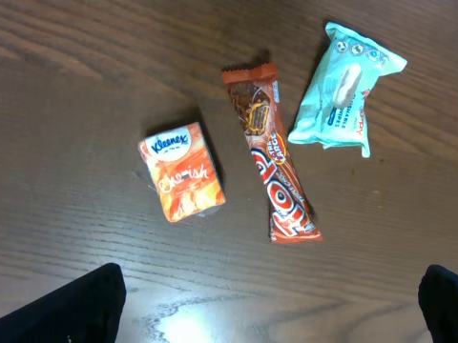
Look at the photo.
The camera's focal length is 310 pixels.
How far from the tips of my gripper is the teal packet located at (357, 61)?
24.4 cm
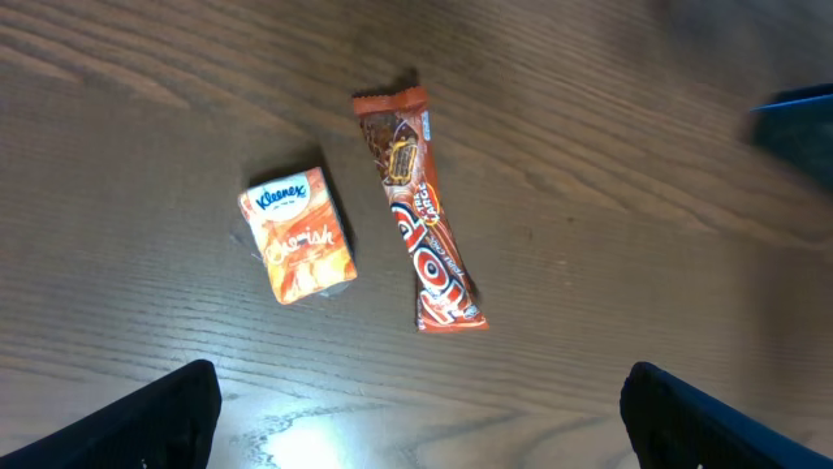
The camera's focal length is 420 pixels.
How far from the tips of my gripper is the long orange-brown snack bar located at (392, 115)?
21.5 cm
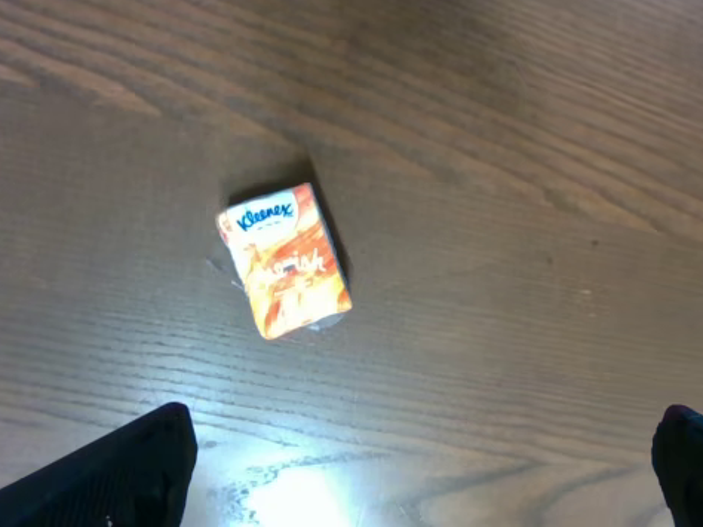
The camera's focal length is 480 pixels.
How far from the tips of my gripper is the small orange tissue pack located at (273, 229)?
18.6 cm
